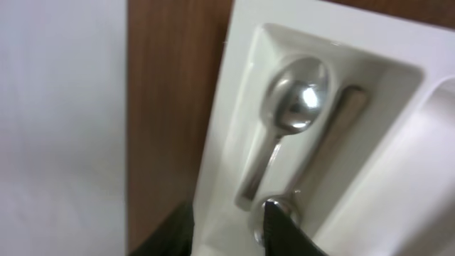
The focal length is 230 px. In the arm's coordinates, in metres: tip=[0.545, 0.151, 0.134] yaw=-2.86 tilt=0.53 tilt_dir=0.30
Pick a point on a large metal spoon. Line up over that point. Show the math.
Large metal spoon: pixel (294, 102)
Where the gripper would land: (302, 113)
Offset right in the picture ≈ -0.008 m
Offset up in the picture ≈ 0.009 m
Picture right, in the arm's axes = (cos(yaw), sin(yaw)) = (cos(-2.86), sin(-2.86)) = (-0.961, -0.278)
Picture up, in the arm's axes = (-sin(yaw), cos(yaw)) = (0.278, -0.961)
Move = offset right × picture right + offset up × picture up = -0.008 × (-0.961, -0.278) + 0.009 × (0.278, -0.961) = (0.010, -0.006) m
Goal = tip + move = (0.545, 0.151) + (0.010, -0.006) = (0.555, 0.145) m
Distance to move = √(0.010² + (-0.006)²) = 0.012 m
Lined up before the move (within 0.02 m)? 0.012 < 0.02, so yes
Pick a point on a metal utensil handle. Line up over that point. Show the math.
Metal utensil handle: pixel (267, 156)
Where the gripper would land: (302, 113)
Offset right in the picture ≈ -0.028 m
Offset up in the picture ≈ -0.053 m
Picture right, in the arm's axes = (cos(yaw), sin(yaw)) = (cos(-2.86), sin(-2.86)) = (-0.961, -0.278)
Picture up, in the arm's axes = (-sin(yaw), cos(yaw)) = (0.278, -0.961)
Move = offset right × picture right + offset up × picture up = -0.028 × (-0.961, -0.278) + (-0.053) × (0.278, -0.961) = (0.012, 0.059) m
Goal = tip + move = (0.545, 0.151) + (0.012, 0.059) = (0.557, 0.210) m
Distance to move = √(0.012² + 0.059²) = 0.060 m
Lined up before the move (within 0.02 m)? 0.060 ≥ 0.02, so no
